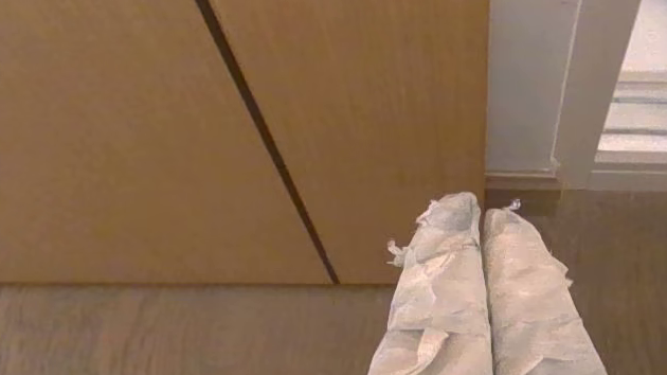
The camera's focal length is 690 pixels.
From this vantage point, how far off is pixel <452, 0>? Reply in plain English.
364mm, roughly.

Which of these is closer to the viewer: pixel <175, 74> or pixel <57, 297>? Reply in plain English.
The nearer one is pixel <175, 74>.

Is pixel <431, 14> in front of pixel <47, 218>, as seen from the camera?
Yes

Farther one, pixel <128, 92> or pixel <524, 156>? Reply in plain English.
pixel <524, 156>

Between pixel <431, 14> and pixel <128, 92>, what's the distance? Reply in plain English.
Roughly 203mm in a straight line.

